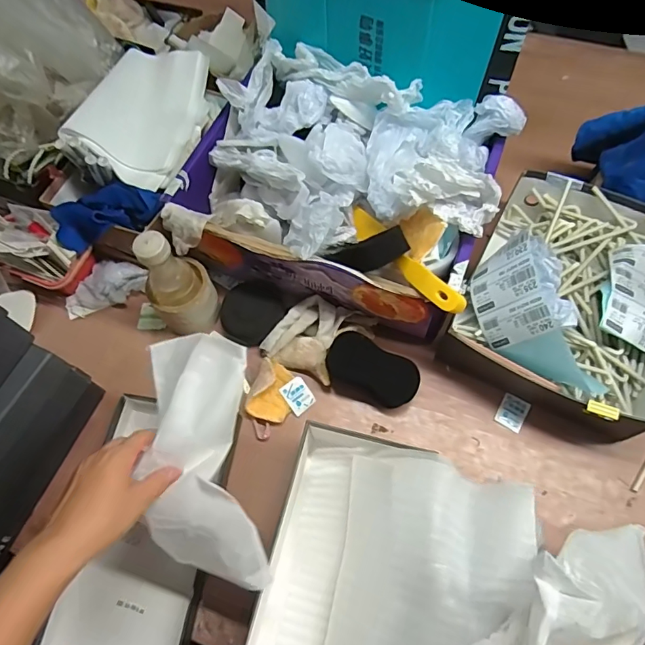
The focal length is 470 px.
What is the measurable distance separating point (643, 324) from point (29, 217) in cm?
86.7

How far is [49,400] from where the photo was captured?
0.515 m

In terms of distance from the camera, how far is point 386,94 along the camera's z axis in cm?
58.0

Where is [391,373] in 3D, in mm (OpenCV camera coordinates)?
(93, 69, 625)

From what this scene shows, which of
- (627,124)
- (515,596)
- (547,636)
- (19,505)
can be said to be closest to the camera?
(547,636)

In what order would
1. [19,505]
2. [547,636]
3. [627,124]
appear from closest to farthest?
[547,636]
[19,505]
[627,124]

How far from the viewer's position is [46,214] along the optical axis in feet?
2.281

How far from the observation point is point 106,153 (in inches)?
26.41

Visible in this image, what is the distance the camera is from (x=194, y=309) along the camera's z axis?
638 mm

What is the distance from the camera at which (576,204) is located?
0.684m

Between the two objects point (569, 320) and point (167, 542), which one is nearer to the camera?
point (167, 542)

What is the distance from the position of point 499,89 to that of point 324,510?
571mm

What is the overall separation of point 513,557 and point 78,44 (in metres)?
0.900

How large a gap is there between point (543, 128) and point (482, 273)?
45.8 centimetres

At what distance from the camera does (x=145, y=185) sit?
27.02 inches

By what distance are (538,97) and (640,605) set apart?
880mm

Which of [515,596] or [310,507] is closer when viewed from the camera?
[515,596]

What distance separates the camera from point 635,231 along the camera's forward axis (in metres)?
0.658

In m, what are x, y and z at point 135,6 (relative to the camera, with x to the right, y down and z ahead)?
(-0.374, -0.632, 0.933)

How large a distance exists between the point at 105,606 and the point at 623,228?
0.822m

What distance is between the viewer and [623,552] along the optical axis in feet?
1.412

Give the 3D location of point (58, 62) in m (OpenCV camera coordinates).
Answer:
(-0.410, -0.404, 0.725)

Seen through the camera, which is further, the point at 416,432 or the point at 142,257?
the point at 416,432
